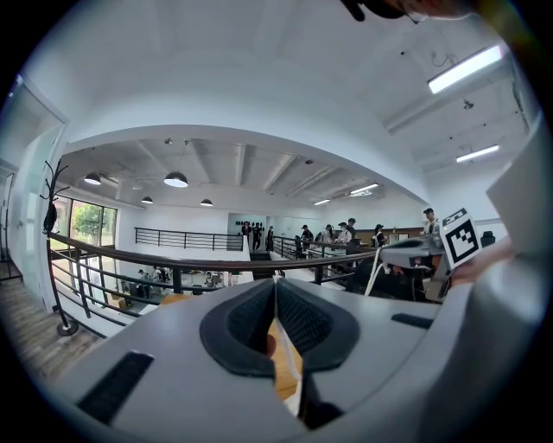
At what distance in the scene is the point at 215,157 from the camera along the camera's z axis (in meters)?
4.011

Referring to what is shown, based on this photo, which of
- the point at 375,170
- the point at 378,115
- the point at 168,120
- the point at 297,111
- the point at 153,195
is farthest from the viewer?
the point at 153,195

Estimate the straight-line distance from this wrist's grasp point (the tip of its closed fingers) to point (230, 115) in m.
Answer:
1.404

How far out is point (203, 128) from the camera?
95.6 cm

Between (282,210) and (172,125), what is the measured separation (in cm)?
611.2

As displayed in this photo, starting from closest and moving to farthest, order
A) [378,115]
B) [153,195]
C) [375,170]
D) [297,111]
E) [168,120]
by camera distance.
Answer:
[168,120]
[297,111]
[375,170]
[378,115]
[153,195]

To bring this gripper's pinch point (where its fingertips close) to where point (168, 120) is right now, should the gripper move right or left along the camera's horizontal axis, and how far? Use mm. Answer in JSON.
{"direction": "left", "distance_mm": 980}

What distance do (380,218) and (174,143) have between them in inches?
308.97

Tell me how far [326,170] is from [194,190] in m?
5.773

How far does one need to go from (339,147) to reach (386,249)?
5.121 ft

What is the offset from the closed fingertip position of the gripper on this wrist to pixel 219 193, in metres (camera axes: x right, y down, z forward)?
(-2.578, -1.155, 5.771)

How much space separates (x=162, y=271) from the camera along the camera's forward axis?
5.862m

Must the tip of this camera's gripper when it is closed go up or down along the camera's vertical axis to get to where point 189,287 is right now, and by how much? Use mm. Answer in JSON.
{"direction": "down", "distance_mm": 534}

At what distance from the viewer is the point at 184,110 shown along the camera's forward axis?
2.876 ft

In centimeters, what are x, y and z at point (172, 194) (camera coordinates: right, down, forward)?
(-477.8, -104.5, 516.5)

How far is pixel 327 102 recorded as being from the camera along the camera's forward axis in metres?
1.432

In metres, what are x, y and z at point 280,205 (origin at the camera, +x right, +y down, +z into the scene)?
(0.349, -0.575, 6.745)

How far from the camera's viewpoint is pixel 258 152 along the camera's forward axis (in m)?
3.942

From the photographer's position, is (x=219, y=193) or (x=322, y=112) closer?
(x=322, y=112)

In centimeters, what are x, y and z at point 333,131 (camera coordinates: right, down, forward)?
(75.5, -106.0, 137.1)

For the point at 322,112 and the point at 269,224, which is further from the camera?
the point at 269,224

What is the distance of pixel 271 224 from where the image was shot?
22.553 ft

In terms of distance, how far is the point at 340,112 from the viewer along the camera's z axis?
4.871 feet

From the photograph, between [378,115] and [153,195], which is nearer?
[378,115]

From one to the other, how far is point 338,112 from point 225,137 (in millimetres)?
1643

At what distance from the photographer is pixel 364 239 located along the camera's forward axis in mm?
5048

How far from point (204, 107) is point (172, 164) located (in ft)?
14.471
